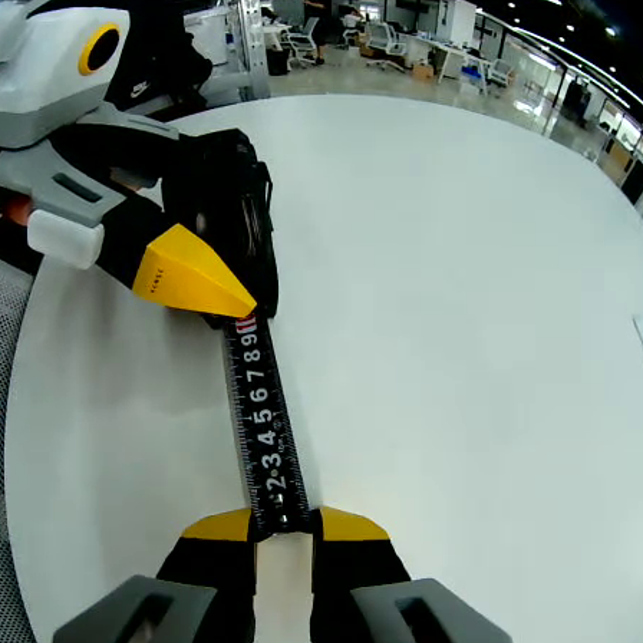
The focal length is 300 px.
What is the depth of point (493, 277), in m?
0.17
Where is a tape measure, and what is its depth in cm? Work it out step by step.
Location: (269, 455)
Edges: (234, 431), (289, 422)
Size in pixels = √((289 - 234)² + (431 - 422)²) = 56 px
Physical size ≈ 2.2 cm
Distance = focal length · physical size / size in pixels = 300 · 2.2 / 56 = 11.8 cm
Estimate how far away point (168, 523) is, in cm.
12.6
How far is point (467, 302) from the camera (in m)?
0.16
